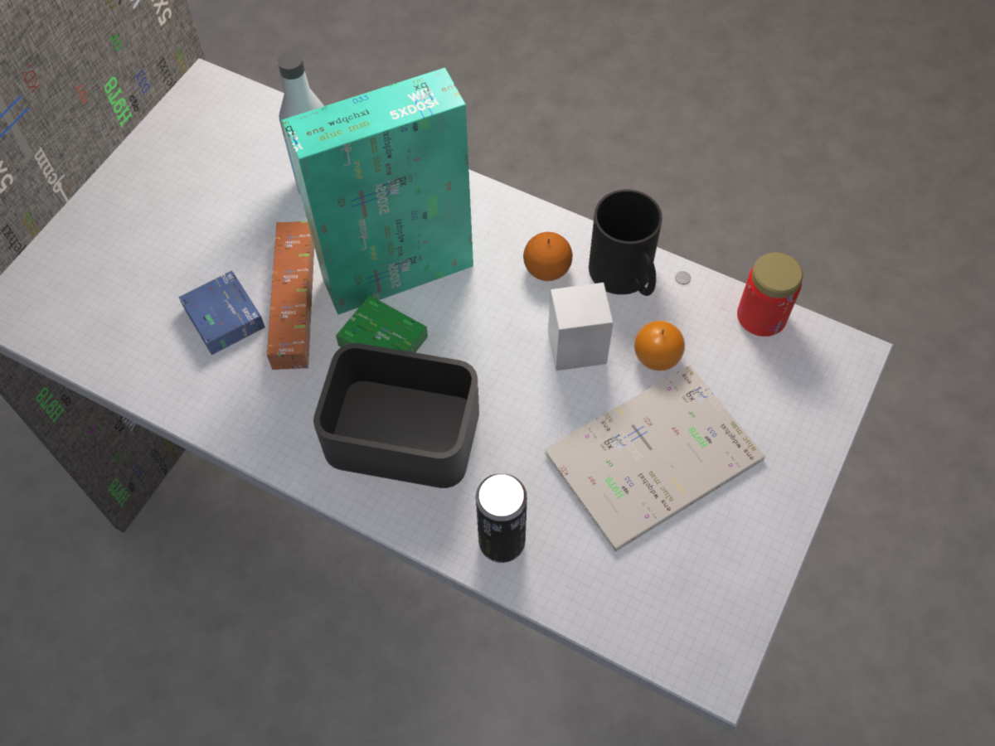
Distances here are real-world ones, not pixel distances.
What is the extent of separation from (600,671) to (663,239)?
0.94 metres

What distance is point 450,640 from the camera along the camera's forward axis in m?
1.89

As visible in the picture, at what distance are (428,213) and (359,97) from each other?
0.575 ft

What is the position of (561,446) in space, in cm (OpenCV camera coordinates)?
(7.6, 8.6, 127.6)

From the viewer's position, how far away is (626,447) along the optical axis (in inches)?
50.19

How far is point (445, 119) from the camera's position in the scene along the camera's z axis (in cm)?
116.3

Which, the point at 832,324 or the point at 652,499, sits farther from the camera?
the point at 832,324

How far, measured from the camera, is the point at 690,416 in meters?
1.29

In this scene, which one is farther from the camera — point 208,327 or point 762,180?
point 762,180

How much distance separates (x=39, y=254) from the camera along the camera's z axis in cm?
143.2

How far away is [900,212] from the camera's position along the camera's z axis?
2.34 m

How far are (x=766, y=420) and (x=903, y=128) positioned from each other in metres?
1.44

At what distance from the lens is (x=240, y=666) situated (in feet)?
6.14

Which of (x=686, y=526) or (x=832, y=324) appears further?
(x=832, y=324)

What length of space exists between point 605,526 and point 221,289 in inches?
22.24

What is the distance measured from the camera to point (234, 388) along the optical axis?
1.33m

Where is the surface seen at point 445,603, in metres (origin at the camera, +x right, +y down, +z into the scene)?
(-0.092, 0.409, 1.925)
